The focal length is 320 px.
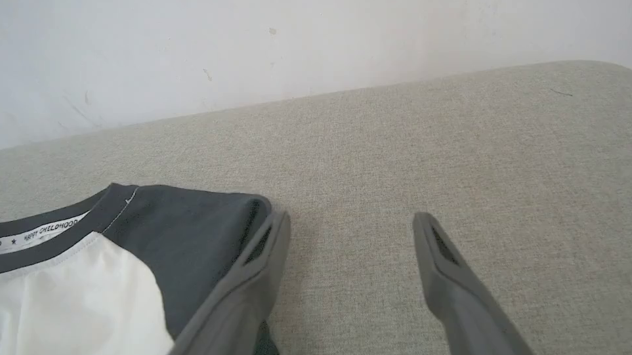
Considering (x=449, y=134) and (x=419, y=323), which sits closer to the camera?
(x=419, y=323)

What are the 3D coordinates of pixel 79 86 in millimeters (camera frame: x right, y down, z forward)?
(-389, -151, 568)

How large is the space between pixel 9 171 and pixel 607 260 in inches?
23.62

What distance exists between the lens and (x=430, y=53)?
0.472m

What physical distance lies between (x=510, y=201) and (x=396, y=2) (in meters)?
0.332

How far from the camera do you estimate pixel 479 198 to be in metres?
0.221

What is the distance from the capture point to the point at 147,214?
267 mm

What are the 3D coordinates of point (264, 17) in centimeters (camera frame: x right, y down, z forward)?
(-7.1, -22.3, 45.9)

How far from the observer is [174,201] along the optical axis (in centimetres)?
26.7

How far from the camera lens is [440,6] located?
42.3 centimetres

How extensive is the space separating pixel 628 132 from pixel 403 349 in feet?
0.877

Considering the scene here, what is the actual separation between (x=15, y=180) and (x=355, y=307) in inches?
16.62

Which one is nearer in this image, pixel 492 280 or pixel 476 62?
pixel 492 280

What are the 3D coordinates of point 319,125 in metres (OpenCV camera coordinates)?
(0.003, -0.054, 0.338)

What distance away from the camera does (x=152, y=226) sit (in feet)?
0.851

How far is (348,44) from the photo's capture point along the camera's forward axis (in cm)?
47.6

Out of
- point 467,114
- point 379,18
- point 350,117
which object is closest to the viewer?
point 467,114

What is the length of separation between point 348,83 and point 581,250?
408 millimetres

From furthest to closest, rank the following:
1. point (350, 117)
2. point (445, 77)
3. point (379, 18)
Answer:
point (379, 18), point (445, 77), point (350, 117)

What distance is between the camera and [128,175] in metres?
0.336

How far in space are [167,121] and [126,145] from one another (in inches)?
2.41

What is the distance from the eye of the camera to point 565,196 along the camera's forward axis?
0.684ft

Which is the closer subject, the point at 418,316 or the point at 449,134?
the point at 418,316
